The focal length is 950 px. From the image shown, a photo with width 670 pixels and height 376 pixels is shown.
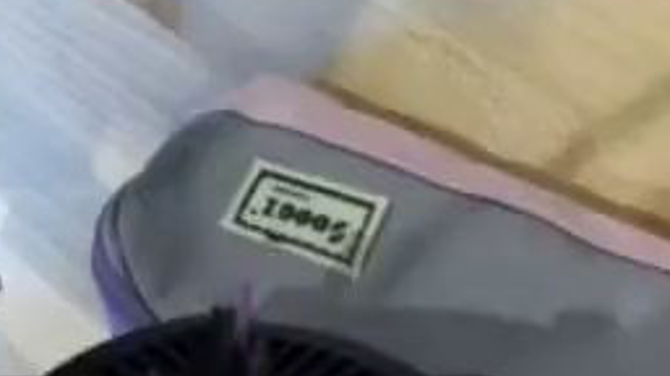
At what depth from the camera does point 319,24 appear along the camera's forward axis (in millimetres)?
287

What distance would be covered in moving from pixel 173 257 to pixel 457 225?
0.224 ft

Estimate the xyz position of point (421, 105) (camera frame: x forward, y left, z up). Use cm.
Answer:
(27.7, -2.4, 2.3)

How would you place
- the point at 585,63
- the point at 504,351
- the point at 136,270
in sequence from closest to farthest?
1. the point at 504,351
2. the point at 136,270
3. the point at 585,63

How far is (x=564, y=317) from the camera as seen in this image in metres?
0.207

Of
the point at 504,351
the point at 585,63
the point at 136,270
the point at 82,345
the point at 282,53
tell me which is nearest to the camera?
the point at 504,351

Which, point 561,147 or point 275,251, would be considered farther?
point 561,147

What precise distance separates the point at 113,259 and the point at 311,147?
0.057 meters

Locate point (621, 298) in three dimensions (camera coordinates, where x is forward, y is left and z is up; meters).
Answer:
(0.210, -0.060, -0.024)

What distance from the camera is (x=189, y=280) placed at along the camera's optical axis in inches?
8.96

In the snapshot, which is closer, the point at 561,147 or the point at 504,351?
the point at 504,351

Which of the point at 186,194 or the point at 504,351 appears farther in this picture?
the point at 186,194

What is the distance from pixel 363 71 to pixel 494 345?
10.4 centimetres

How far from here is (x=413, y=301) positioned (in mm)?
220

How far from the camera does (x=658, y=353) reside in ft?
0.646

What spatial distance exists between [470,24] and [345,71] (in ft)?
0.127

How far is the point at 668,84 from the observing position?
250mm

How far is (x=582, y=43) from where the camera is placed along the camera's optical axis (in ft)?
0.843

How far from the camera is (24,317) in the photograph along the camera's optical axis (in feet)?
1.144

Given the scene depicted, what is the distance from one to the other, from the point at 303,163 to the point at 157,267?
0.044m

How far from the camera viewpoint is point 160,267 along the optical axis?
229mm

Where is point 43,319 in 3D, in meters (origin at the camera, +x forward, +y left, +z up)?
(0.345, 0.109, -0.049)

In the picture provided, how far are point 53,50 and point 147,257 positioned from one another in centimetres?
13.0
